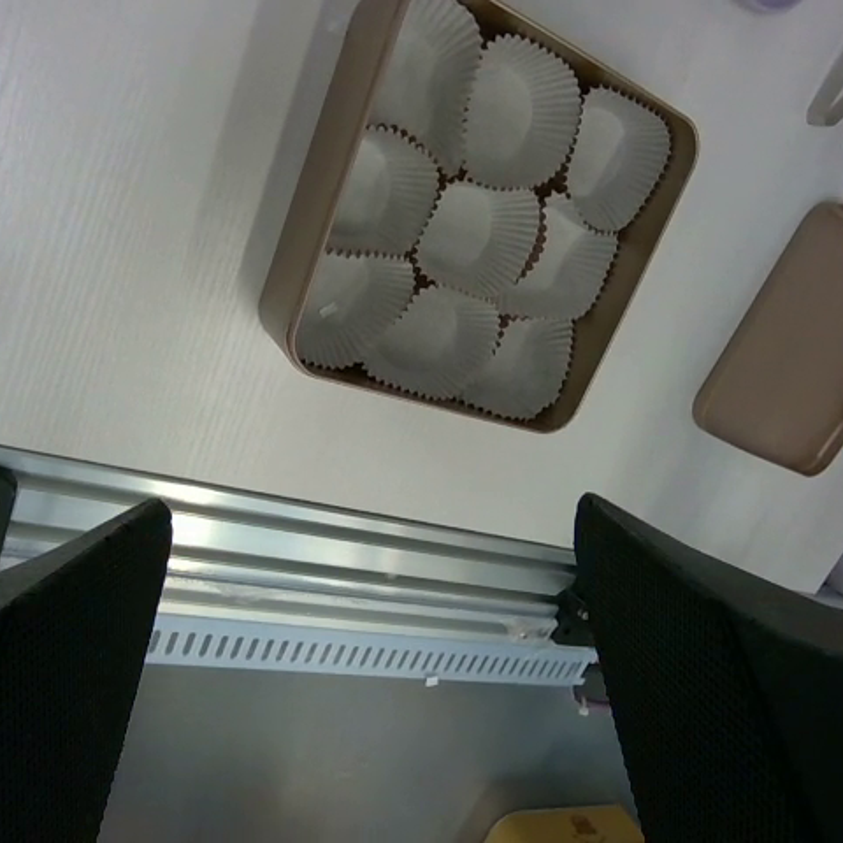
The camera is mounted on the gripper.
**Question:** From the camera's view, to which side is the gripper displaced from the paper cup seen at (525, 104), right or left?
**Answer:** left

**Question:** When the gripper slides sideways to push the paper cup, which side of the gripper trails, left or right, from the camera's view?
**Answer:** left

